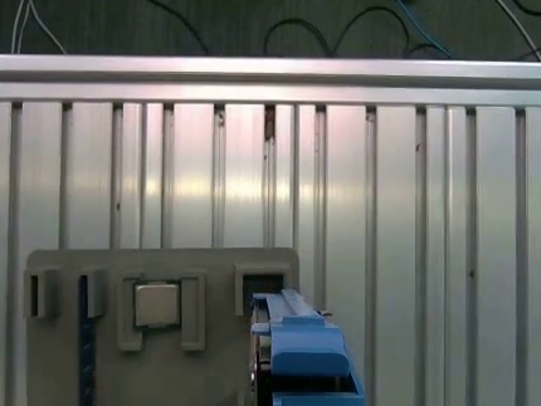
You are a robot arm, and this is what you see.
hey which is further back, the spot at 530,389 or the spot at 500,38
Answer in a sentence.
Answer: Between the spot at 530,389 and the spot at 500,38, the greater distance from the camera belongs to the spot at 500,38.
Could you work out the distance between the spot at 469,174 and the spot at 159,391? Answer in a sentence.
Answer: The real-world distance between the spot at 469,174 and the spot at 159,391 is approximately 29.7 cm.
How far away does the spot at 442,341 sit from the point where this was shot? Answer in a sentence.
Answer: Measured from the camera, the spot at 442,341 is 38.5 cm away.
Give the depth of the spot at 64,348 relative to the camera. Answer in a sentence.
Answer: In this image, the depth of the spot at 64,348 is roughly 36.5 cm.
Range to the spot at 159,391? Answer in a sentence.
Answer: Measured from the camera, the spot at 159,391 is 36.5 cm away.
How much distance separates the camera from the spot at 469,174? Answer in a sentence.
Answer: The camera depth at the spot at 469,174 is 40.4 cm.
